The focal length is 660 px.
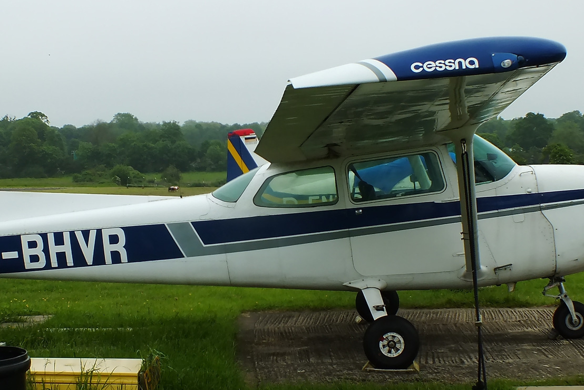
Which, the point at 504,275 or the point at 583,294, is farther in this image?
the point at 583,294

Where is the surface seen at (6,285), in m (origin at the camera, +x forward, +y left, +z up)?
(13.57, 6.13, -1.95)

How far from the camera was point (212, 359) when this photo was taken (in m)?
6.58

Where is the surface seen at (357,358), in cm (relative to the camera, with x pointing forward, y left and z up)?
(719, -69, -176)

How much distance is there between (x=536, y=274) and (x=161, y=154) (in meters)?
27.7

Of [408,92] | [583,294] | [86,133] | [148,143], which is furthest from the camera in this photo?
[86,133]

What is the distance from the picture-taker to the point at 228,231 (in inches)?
289

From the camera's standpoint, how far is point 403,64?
4417mm

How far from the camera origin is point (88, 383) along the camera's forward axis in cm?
497

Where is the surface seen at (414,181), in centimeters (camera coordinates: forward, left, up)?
(723, -130, 15)

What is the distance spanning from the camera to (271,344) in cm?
783

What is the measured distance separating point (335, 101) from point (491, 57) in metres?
1.18

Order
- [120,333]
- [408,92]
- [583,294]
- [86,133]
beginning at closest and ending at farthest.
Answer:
[408,92], [120,333], [583,294], [86,133]

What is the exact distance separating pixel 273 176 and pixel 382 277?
63.8 inches

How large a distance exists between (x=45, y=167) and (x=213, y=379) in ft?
95.8

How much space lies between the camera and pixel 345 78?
14.2ft

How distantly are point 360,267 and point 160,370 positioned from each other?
8.39ft

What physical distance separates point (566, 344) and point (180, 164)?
27543 mm

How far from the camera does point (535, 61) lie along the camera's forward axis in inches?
181

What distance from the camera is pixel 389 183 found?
7.22 m

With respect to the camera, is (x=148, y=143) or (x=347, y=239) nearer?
(x=347, y=239)

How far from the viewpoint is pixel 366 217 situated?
7.17m
